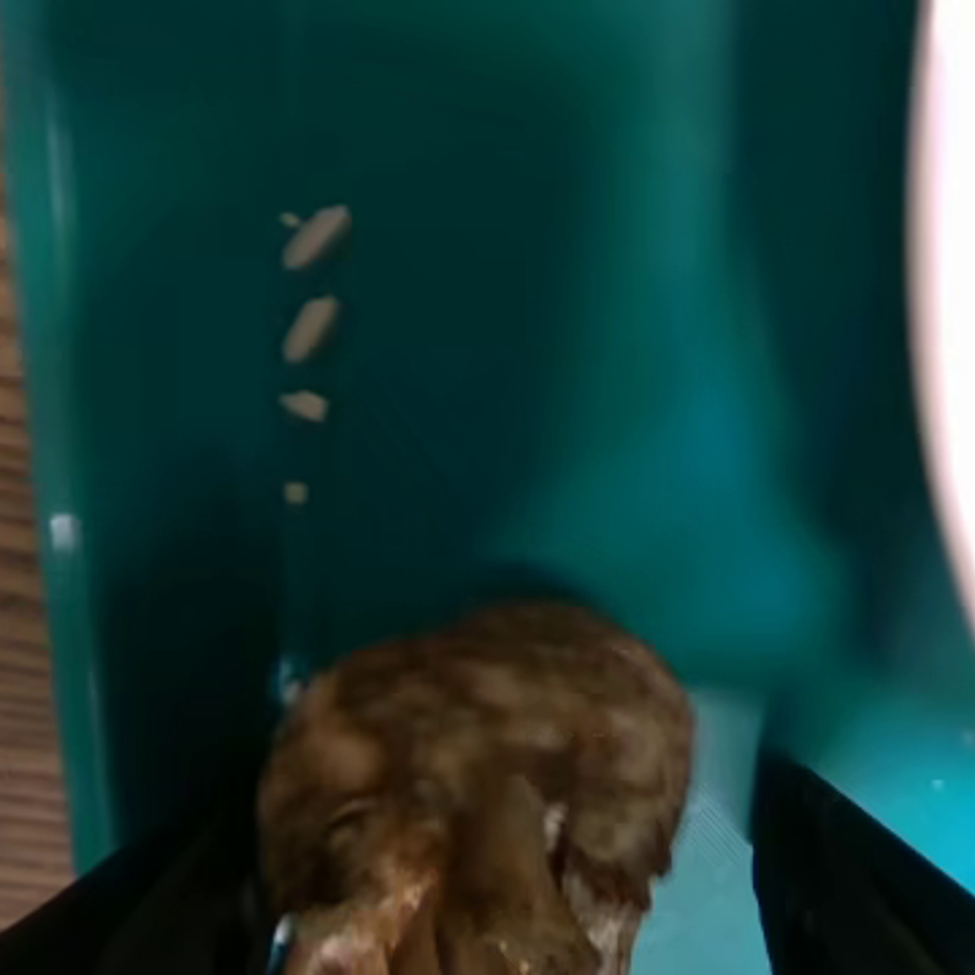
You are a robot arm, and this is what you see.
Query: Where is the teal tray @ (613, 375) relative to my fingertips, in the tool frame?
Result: 9 millimetres right, then 46 millimetres up, then 6 millimetres forward.
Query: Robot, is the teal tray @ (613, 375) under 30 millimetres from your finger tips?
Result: No.
